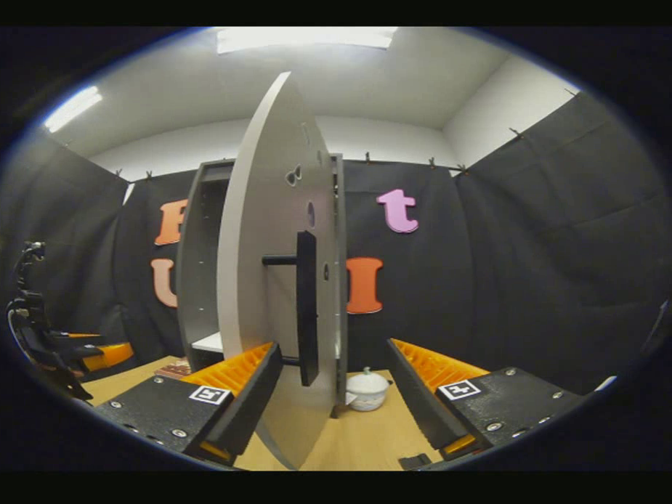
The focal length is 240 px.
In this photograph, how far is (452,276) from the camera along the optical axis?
929 millimetres

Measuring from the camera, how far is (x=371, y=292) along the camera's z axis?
2.920ft

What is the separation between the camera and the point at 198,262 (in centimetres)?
56.7

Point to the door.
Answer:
(261,278)

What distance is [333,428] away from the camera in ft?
1.62

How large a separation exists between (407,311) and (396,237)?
35.1cm

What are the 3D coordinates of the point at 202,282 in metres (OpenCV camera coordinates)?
(-0.383, 0.100, 0.582)

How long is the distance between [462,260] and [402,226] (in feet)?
1.11

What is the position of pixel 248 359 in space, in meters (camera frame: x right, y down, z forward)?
(-0.050, 0.070, 0.113)

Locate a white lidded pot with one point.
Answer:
(366, 389)

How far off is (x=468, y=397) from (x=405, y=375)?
0.05m

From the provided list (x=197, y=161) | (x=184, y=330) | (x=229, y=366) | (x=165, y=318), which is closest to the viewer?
(x=229, y=366)

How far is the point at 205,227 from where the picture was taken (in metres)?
0.60

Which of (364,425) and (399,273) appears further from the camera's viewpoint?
(399,273)

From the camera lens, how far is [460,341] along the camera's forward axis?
880 mm

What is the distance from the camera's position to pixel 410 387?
0.09 metres

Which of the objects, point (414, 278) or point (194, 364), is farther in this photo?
point (414, 278)

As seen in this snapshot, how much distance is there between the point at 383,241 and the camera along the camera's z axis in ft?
3.07

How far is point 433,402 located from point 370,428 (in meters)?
0.68
